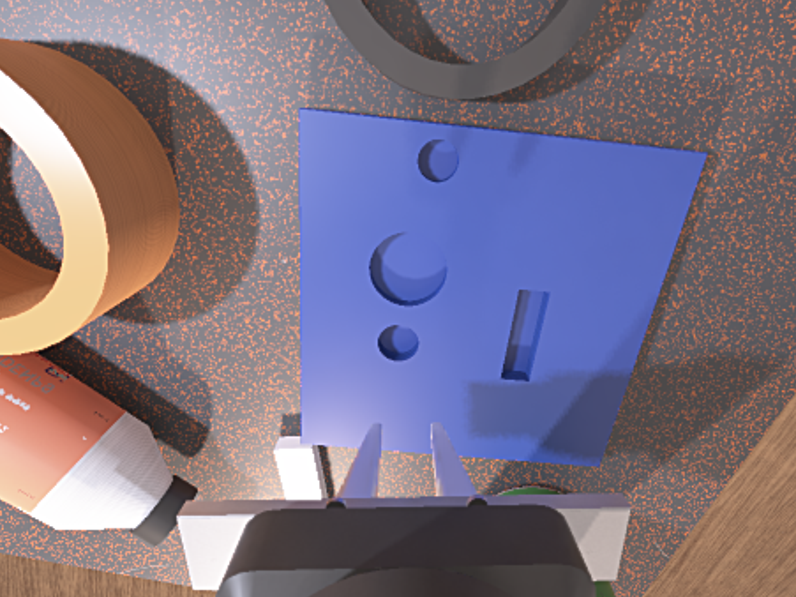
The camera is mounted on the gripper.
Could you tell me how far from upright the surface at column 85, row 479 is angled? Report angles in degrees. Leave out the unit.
49
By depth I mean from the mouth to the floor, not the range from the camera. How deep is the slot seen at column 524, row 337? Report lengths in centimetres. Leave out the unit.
0.9
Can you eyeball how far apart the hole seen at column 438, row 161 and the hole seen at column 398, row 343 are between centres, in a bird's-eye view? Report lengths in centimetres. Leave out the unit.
7.9
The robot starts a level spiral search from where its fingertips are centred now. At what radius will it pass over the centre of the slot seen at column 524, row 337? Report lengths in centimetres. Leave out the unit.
5.3
